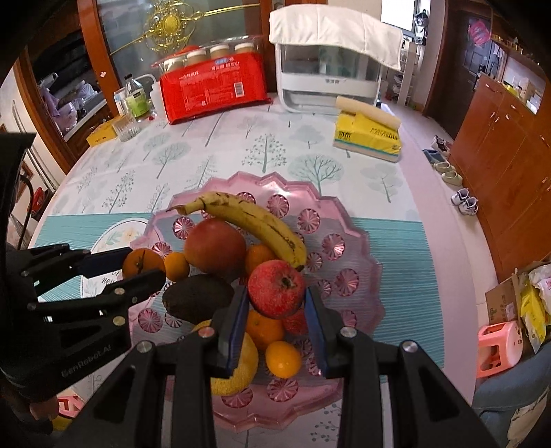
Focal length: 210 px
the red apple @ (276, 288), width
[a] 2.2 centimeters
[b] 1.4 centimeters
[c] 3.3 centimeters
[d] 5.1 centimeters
c
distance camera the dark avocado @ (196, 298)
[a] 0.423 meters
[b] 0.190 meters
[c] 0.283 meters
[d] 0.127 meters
b
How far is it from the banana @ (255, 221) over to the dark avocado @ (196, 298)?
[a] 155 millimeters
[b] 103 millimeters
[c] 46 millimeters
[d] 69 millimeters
b
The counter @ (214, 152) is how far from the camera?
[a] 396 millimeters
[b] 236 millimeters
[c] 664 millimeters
a
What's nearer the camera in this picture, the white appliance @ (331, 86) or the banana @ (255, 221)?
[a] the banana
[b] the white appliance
a
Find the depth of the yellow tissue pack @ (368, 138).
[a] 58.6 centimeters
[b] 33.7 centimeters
b
